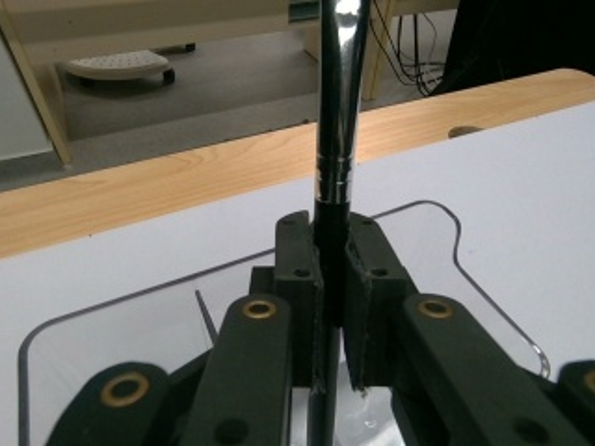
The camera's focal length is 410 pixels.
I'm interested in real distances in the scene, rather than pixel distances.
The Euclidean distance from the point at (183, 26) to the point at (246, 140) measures 0.993m.
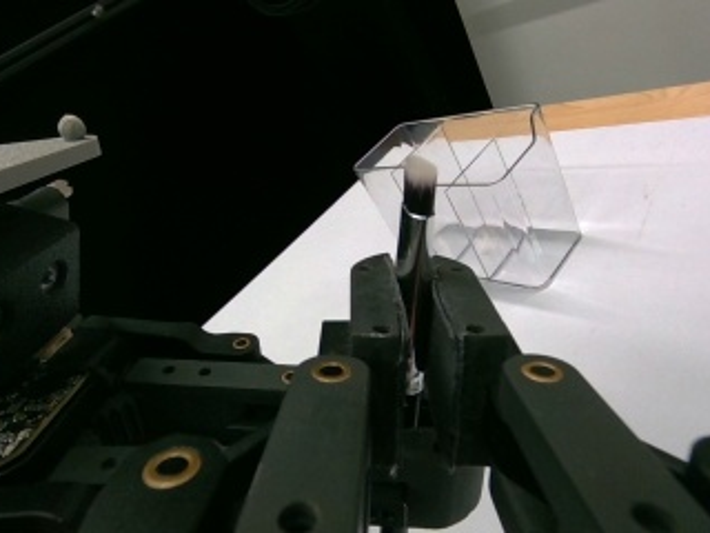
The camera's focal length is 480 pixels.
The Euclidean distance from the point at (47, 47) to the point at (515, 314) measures 0.893m.
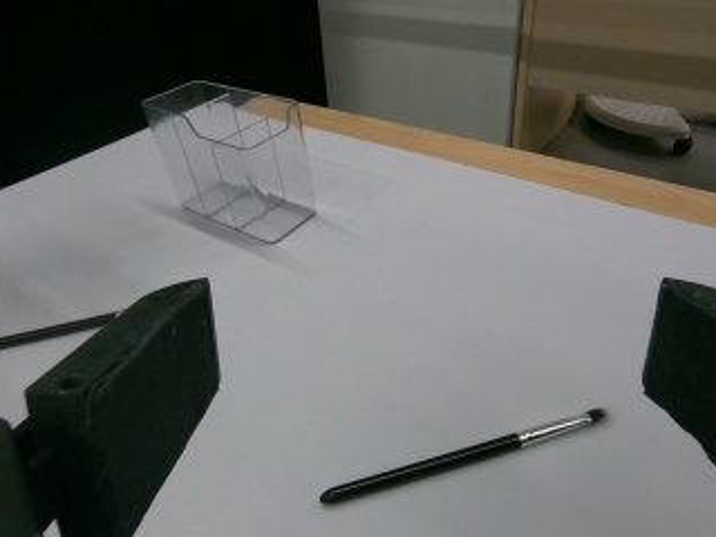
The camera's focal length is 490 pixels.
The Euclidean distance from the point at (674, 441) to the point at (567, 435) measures 0.053m.
